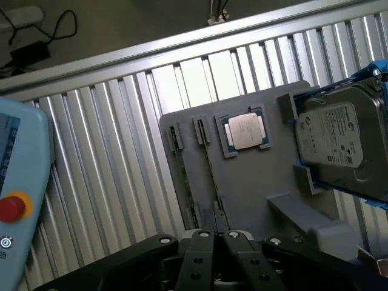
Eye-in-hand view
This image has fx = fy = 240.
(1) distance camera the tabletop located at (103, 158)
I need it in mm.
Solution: 332 millimeters
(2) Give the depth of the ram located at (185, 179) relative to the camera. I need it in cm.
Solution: 32.1 centimeters
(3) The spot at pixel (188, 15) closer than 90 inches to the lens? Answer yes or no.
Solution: yes
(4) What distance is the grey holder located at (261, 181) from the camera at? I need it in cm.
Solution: 32.3 centimeters
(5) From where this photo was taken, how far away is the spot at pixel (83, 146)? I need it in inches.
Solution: 13.1 inches
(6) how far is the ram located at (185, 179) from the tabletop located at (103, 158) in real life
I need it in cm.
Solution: 11.8 centimeters
